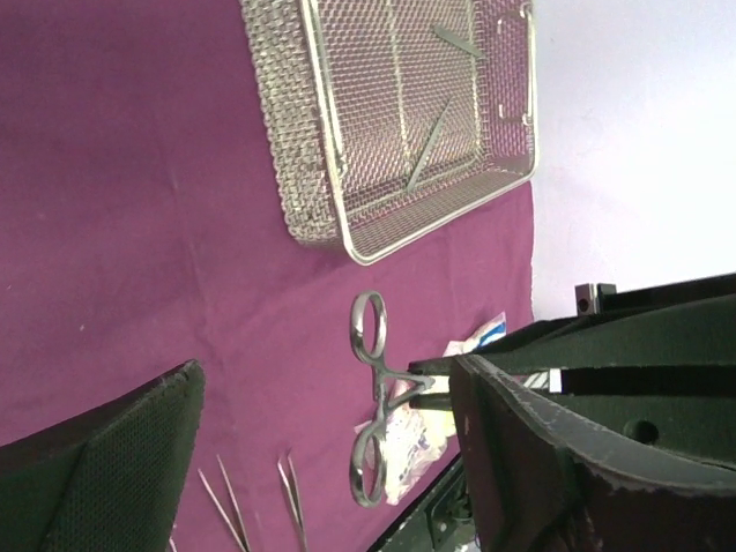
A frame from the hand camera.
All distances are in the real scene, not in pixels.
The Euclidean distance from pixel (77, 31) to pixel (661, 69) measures 67.0 cm.
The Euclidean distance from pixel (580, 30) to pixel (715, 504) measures 77.4 cm.
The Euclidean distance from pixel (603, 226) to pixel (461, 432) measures 70.3 cm.
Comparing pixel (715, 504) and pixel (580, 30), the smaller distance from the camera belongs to pixel (715, 504).
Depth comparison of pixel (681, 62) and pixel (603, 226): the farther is pixel (603, 226).
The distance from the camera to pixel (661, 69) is 64.1 cm.
